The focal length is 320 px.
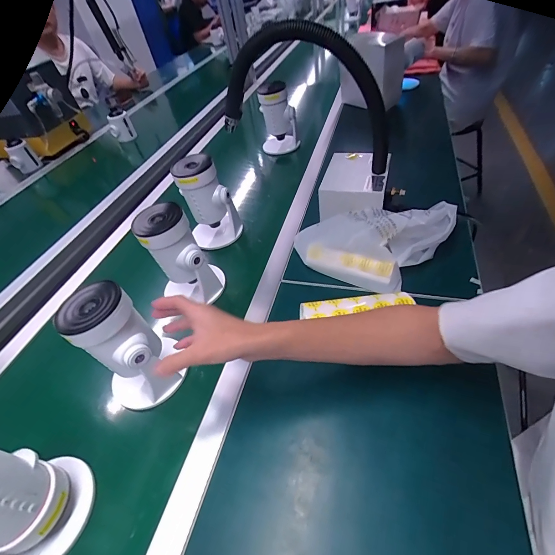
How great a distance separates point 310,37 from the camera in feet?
1.49

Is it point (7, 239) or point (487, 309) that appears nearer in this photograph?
point (487, 309)

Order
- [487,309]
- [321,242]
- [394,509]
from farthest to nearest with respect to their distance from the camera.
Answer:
[321,242] → [394,509] → [487,309]

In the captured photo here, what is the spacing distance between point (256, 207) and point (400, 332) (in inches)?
21.39

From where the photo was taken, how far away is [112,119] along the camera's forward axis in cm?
108.5

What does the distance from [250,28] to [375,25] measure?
27.72 inches

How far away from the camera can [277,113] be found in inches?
34.03

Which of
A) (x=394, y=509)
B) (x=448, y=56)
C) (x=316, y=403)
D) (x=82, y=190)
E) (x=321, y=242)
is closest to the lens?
(x=394, y=509)

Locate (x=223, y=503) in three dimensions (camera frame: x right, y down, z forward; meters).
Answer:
(-0.063, 0.267, 0.375)

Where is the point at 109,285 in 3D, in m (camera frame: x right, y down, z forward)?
(-0.217, 0.011, 0.410)

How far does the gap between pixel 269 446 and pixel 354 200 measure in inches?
17.65

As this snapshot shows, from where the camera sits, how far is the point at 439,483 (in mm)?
349

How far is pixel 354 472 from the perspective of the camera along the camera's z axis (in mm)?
379

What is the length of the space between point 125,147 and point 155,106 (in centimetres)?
52.0

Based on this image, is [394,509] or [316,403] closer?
[394,509]

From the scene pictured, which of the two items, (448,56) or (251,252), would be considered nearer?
(251,252)

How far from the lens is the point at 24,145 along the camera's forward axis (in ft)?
3.39

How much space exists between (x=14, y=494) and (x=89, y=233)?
65.1cm

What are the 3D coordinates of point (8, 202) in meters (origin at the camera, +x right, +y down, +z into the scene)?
(-0.982, -0.276, 1.159)

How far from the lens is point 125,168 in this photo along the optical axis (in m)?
1.34

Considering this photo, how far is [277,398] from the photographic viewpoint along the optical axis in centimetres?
46.1

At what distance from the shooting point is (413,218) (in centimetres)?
54.0

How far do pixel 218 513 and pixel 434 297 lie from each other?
0.44 metres
